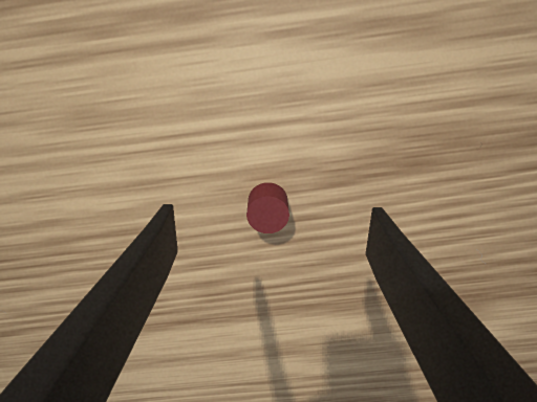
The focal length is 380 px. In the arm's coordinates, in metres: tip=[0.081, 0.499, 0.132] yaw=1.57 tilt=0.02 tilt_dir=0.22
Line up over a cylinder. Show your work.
Cylinder: at (267, 208)
Spot straight below the gripper: (270, 142)
Gap right in the picture ≈ -0.001 m
Gap up in the picture ≈ -0.038 m
Picture right, in the arm's axes = (cos(yaw), sin(yaw)) = (cos(1.57), sin(1.57)) = (0.001, 1.000)
Picture up, in the arm's axes = (-sin(yaw), cos(yaw)) = (-1.000, 0.001)
Move = gap right × picture right + gap up × picture up = -0.001 × (0.001, 1.000) + (-0.038) × (-1.000, 0.001) = (0.038, -0.001) m
Target = tip + move = (0.081, 0.499) + (0.038, -0.001) = (0.119, 0.498) m
Length of the move = √(0.038² + (-0.001)²) = 0.038 m
Lined up before moving (within 0.02 m)? 0.038 ≥ 0.02, so no
